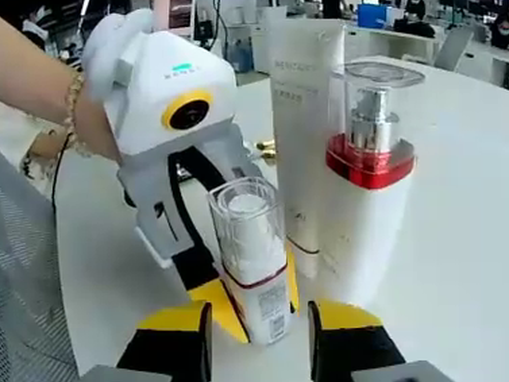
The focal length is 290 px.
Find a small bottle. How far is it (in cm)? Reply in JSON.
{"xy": [245, 204], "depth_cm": 11.8}
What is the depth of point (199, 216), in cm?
30.5
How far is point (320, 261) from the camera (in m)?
0.182
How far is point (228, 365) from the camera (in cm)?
16.4
